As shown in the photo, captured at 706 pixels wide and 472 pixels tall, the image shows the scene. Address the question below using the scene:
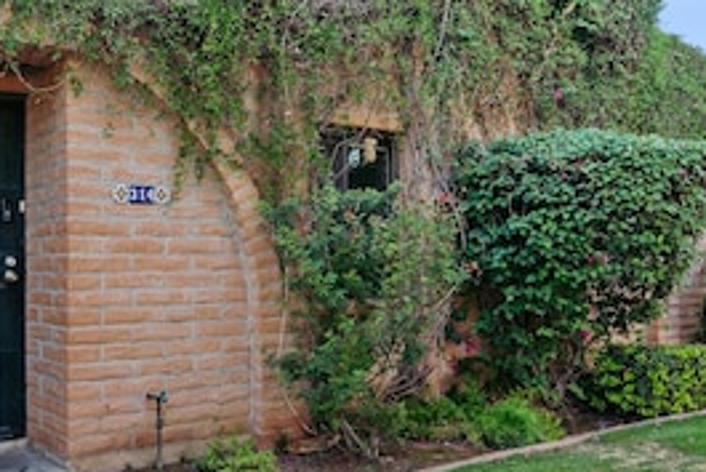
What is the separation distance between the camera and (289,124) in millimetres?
6084

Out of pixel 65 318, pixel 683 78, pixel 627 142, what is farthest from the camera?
pixel 683 78

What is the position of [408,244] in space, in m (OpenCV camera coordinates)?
(0.36, 0.06, 5.66)

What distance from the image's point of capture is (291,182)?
6.08 metres

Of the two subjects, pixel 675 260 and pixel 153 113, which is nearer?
pixel 153 113

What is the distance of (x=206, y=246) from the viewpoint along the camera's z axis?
18.8 ft

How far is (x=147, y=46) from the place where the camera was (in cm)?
529

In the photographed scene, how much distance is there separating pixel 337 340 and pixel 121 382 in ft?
5.19

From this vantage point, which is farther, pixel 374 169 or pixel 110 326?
pixel 374 169

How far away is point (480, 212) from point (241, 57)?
264cm

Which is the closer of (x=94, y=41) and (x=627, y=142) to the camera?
(x=94, y=41)

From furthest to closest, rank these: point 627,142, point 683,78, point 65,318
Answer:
point 683,78
point 627,142
point 65,318

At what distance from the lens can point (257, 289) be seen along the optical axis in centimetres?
594

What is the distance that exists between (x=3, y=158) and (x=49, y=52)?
1.06m

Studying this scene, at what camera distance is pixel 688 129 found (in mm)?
10034

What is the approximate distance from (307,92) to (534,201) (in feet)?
6.96

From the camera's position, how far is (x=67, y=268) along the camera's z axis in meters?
4.97

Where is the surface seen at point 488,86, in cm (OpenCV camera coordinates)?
(123, -145, 776)

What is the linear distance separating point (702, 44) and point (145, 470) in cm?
875

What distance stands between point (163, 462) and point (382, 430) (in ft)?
5.66

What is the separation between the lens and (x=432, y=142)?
281 inches

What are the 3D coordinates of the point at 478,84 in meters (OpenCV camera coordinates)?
(1.11, -1.45, 7.61)

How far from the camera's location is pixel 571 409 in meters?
7.70
